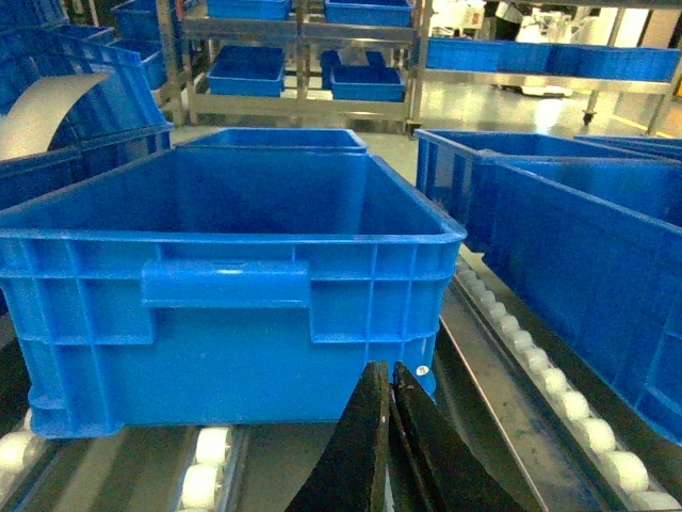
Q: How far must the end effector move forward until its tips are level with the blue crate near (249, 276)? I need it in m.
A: roughly 0.147 m
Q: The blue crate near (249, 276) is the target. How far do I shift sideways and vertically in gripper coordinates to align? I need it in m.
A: 0.069 m left and 0.069 m down
